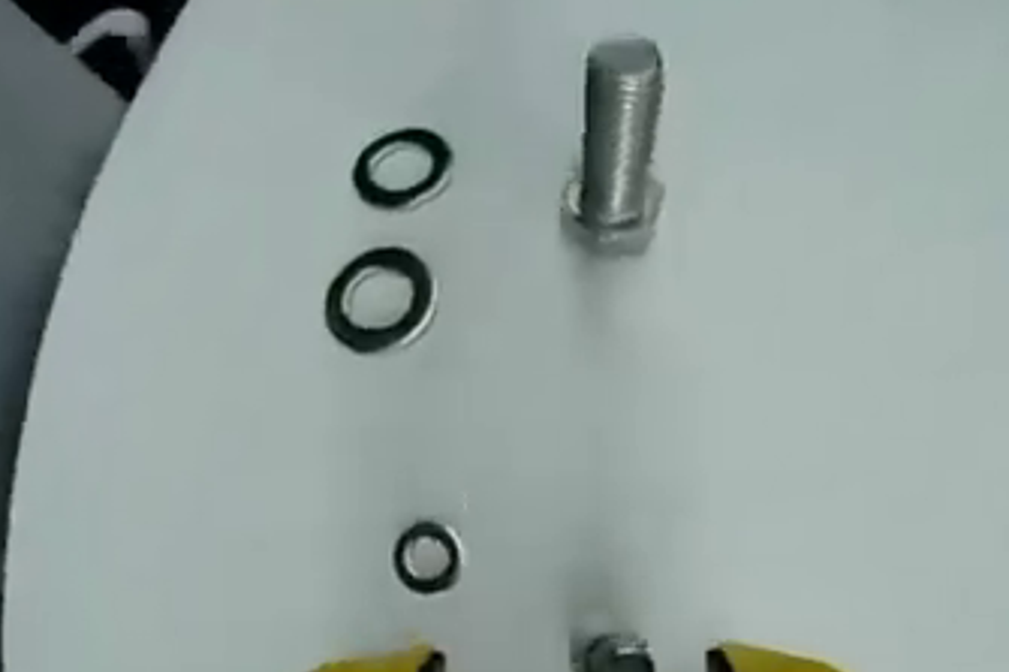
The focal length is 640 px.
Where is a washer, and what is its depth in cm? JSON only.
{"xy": [423, 140], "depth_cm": 21.4}
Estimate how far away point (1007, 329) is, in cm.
18.2
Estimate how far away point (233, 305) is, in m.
0.193
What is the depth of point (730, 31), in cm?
23.8
